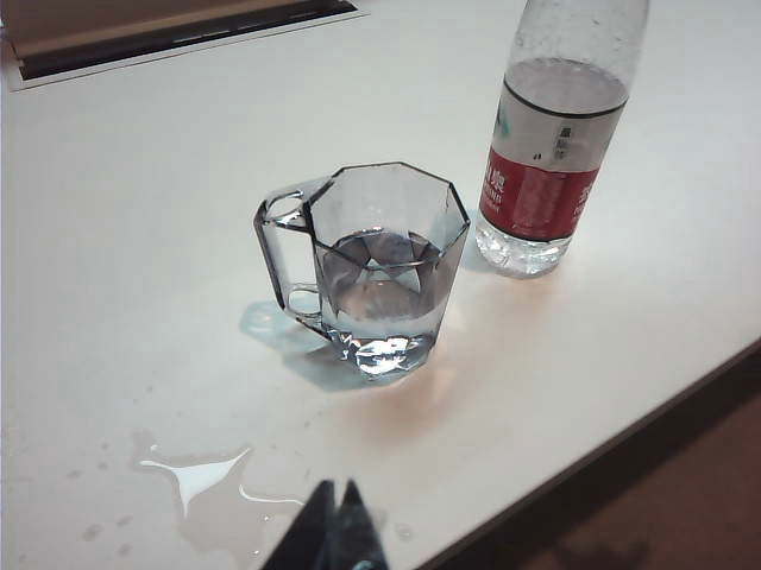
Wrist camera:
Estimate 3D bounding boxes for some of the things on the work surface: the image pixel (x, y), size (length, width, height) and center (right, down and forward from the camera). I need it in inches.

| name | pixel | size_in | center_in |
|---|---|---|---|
| clear glass mug | [388, 239] | [4.0, 2.6, 4.0] | [-0.4, 0.0, 11.8] |

